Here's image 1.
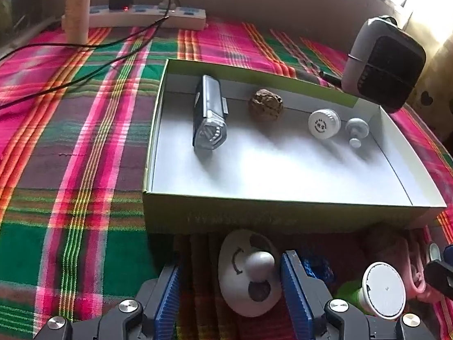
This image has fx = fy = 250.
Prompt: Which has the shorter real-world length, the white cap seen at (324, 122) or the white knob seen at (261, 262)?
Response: the white knob

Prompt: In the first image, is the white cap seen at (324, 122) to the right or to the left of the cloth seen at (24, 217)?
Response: right

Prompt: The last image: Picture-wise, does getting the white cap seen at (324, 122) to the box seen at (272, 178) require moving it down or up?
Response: down

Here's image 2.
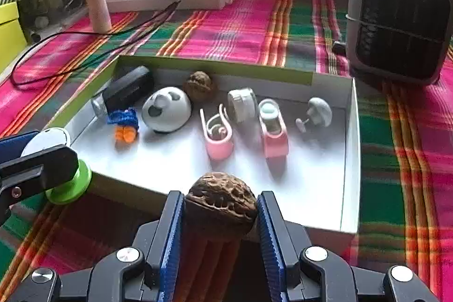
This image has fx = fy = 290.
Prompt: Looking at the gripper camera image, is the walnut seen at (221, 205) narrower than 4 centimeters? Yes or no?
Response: yes

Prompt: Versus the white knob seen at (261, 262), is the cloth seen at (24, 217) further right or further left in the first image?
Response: left

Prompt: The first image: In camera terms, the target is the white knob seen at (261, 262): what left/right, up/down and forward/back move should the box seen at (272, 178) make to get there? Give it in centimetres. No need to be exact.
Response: 2 centimeters to the left, 4 centimeters down and 7 centimeters back

